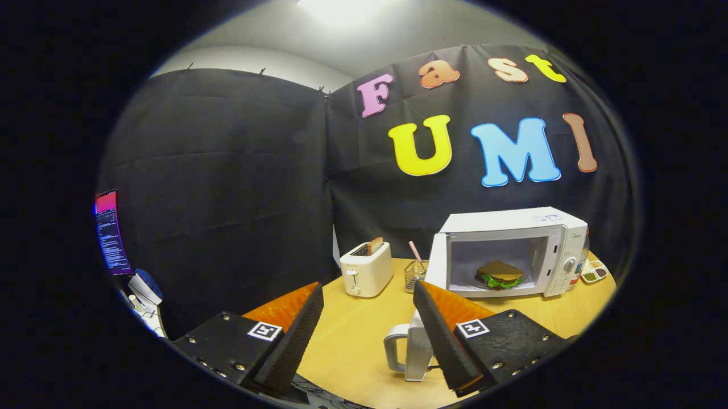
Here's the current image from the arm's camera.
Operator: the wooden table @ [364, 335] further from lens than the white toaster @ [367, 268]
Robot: no
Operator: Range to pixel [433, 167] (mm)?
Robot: 770 millimetres
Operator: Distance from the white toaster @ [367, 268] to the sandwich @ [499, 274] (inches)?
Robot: 14.9 inches
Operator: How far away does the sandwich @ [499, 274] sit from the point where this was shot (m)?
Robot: 0.380 metres
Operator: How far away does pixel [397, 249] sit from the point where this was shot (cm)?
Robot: 91.5 centimetres
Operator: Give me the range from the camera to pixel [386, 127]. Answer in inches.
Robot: 34.8 inches
